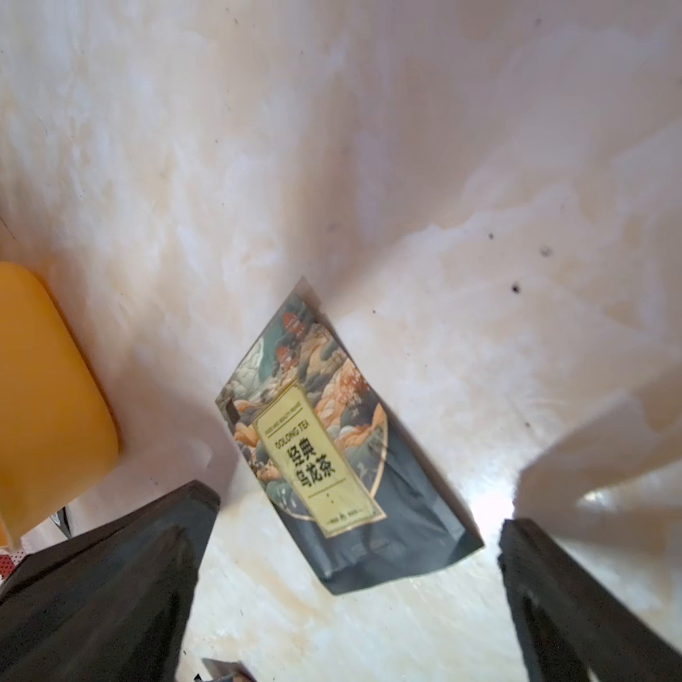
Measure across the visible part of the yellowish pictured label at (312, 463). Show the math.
Actual size ≈ 5.3 cm
Opposite edges: (271, 401), (354, 527)
Size in the image = sqrt((354 - 271)^2 + (527 - 401)^2) = 151 px
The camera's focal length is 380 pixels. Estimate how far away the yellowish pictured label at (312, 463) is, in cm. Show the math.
Depth = focal length * actual size / size in the image = 380 * 5.3 / 151 = 13.3 cm
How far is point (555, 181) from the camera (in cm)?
7.4
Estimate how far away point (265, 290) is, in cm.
12.9
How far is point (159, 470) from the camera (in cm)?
22.7
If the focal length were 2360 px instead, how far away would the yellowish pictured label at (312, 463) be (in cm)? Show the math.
Depth = focal length * actual size / size in the image = 2360 * 5.3 / 151 = 82.8 cm
